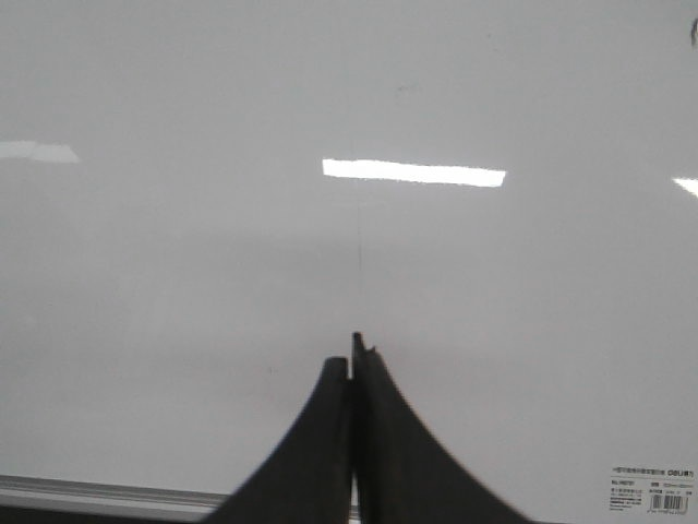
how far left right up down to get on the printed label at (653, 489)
right: 7 inches / down: 7 inches
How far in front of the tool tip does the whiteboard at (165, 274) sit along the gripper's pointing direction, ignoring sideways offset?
around 7 inches
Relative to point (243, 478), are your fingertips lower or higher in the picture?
higher
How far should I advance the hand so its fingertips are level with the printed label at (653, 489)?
around 6 inches
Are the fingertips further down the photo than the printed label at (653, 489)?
no
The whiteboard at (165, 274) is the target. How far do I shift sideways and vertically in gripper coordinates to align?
left: 4 inches / down: 2 inches
